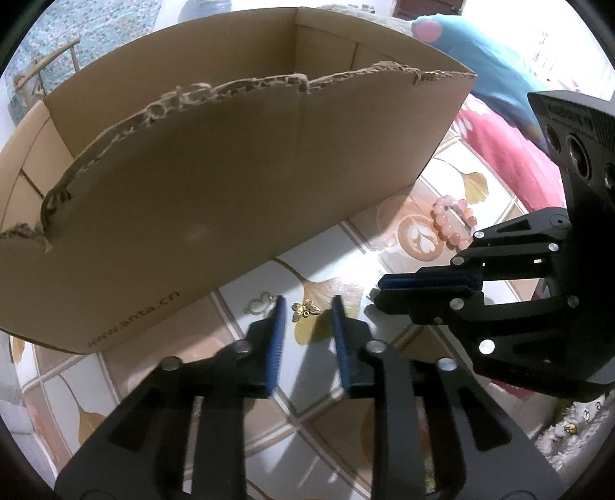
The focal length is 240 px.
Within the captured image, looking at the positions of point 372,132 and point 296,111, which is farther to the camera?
point 372,132

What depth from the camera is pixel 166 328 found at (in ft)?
0.378

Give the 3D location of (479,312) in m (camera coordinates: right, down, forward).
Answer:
(0.076, 0.030, 0.081)

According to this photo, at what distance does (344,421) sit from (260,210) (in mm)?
117

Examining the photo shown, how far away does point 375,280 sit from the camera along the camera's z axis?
144mm

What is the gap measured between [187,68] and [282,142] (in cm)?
21.9

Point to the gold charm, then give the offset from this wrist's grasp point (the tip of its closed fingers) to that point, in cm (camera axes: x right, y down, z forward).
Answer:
(305, 310), offset (-0.2, 0.3, 0.1)

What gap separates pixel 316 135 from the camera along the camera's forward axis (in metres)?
0.074

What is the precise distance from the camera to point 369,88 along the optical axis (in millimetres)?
66

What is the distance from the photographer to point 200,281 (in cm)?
11.1

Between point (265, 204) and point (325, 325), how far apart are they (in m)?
0.076

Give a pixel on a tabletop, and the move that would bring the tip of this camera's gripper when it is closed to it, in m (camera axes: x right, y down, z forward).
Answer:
[338, 250], offset (0.019, -0.031, 0.021)

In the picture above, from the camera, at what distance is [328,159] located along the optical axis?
91mm

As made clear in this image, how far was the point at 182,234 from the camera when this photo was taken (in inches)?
2.93

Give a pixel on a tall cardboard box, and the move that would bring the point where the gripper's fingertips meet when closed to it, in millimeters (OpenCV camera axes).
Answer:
(230,173), offset (-23, -56, -64)

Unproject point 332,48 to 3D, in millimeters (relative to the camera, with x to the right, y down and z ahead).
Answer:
(23, -197, 175)

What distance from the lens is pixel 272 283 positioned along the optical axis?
13.7 centimetres

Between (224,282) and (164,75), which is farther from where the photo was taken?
(164,75)

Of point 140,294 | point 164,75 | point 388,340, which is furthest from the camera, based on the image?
point 164,75

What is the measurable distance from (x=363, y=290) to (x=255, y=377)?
90 mm
